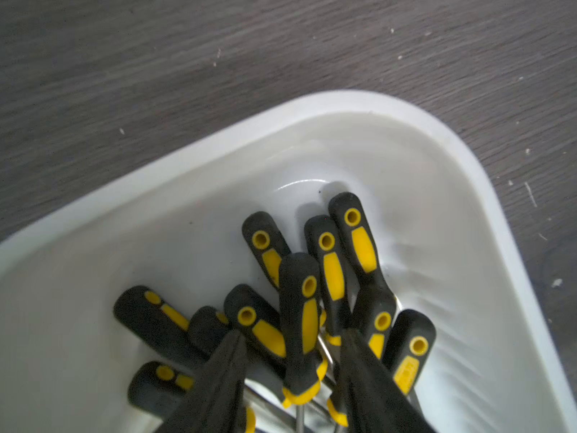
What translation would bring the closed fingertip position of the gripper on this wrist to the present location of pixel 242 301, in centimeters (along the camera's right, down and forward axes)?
(-2.1, -1.2, 1.4)

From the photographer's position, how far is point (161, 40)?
0.114 metres

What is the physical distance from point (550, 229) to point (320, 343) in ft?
0.517

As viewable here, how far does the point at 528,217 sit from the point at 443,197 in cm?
11.2

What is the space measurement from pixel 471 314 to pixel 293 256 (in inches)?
2.87

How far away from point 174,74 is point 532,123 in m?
0.204

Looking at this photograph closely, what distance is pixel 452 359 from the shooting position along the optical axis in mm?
119

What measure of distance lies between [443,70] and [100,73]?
178 millimetres

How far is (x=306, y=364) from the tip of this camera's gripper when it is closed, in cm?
1.7

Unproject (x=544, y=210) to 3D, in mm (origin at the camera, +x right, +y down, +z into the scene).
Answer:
(156, -4, 147)

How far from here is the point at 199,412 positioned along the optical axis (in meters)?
0.059

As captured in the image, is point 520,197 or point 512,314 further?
point 520,197

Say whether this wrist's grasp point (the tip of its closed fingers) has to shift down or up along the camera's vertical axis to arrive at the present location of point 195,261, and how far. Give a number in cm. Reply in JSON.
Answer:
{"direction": "up", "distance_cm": 2.8}

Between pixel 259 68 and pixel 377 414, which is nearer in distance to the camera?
pixel 377 414

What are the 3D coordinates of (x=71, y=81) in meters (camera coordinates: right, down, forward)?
(-0.101, -0.059, 0.111)

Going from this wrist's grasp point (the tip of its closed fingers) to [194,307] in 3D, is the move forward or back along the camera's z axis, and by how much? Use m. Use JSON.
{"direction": "forward", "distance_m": 0.021}

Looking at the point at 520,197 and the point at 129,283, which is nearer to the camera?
the point at 129,283

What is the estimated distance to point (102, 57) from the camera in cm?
11.2

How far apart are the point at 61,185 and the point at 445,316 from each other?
0.187 meters

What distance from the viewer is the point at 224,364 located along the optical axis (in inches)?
2.98

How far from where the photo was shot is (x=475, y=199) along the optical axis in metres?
0.072

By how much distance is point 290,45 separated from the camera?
0.122 m

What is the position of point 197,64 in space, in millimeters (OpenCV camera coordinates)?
(-45, -71, 117)

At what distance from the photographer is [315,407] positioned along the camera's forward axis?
0.404ft

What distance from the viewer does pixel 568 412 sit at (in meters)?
0.077

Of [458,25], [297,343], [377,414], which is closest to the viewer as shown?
[377,414]

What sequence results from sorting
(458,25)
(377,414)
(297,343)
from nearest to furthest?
(377,414), (297,343), (458,25)
